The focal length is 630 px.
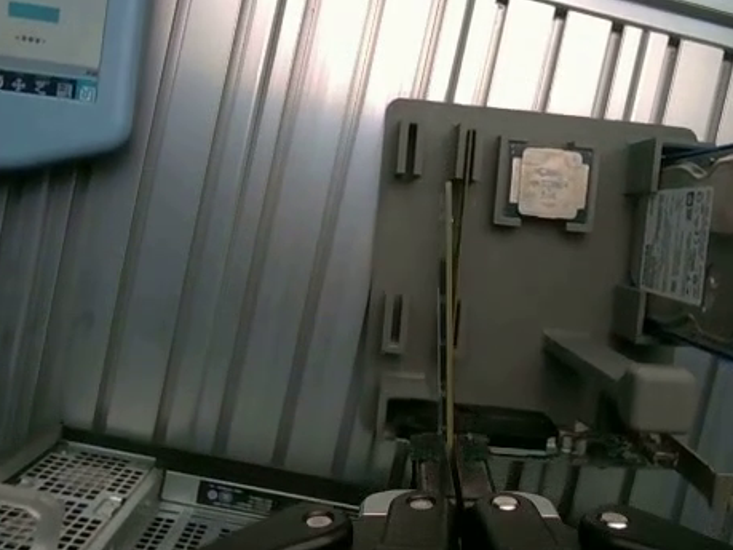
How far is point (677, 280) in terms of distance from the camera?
13.18 inches

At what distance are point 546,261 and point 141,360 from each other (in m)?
0.269

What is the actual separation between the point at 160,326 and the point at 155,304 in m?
0.015

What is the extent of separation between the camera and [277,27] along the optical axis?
0.400m

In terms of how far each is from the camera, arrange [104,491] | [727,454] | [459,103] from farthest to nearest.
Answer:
[727,454]
[459,103]
[104,491]

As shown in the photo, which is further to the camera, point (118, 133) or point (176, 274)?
point (176, 274)

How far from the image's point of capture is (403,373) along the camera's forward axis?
0.407 m

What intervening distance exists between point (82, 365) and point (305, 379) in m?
0.143

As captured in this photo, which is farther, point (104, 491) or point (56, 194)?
point (56, 194)

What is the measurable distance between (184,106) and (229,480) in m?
0.238

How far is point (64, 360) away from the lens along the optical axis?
1.366ft

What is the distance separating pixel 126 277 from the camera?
16.20 inches

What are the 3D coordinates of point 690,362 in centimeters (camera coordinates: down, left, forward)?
(6.0, -22.4, 42.1)

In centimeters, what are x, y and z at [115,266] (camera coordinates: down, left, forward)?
(-0.6, 15.9, 41.1)

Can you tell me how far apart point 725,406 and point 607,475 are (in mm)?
96

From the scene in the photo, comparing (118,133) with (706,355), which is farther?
(706,355)

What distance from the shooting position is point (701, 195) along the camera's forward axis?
315 millimetres

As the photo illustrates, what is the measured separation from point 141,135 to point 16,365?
167mm

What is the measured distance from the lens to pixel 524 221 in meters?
0.400

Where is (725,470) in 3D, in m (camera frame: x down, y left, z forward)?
(0.137, -0.251, 0.425)

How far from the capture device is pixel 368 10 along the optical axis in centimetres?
40.0

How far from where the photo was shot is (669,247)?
0.346 metres

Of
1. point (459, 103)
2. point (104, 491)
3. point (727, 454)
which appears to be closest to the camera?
point (104, 491)
